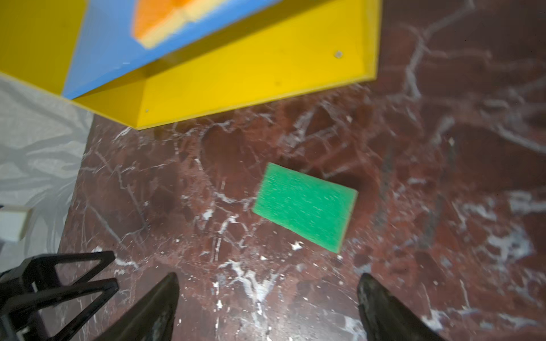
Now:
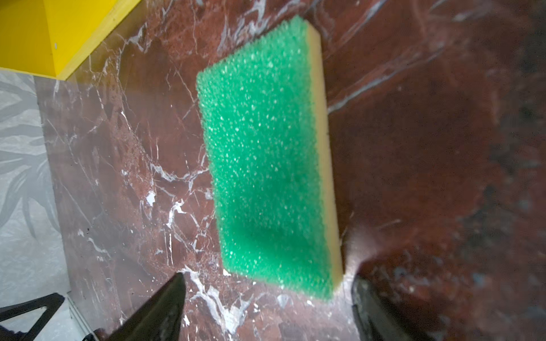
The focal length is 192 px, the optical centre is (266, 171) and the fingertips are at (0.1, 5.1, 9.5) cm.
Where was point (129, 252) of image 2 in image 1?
[168, 258]
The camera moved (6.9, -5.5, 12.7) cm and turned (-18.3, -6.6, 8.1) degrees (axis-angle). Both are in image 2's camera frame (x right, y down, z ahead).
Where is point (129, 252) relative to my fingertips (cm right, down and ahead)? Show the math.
Same point in image 1: (168, 258)
Lens distortion: small
With the camera's turn undone = (168, 258) rotated by (18.3, 6.6, -8.1) degrees = (209, 199)
Parallax in x = 209 - 129 = 80 px
Pixels from centre = 209 - 266 = -57 px
Depth = (focal length * move right - pixels from centre * move ahead) / parallax = (192 * 6.9 - (-57) * 12.7) / 80 = (1324.8 - (-723.9)) / 80 = 2048.7 / 80 = 25.6 cm
Right of the camera ~ -18.3 cm
Down from the camera ~ 10.0 cm
Offset = (right, down, depth) - fingertips = (-18.3, 10.0, 25.6) - (0.1, 5.1, 9.5) = (-18.4, 4.9, 16.1) cm
Between the fingers? no
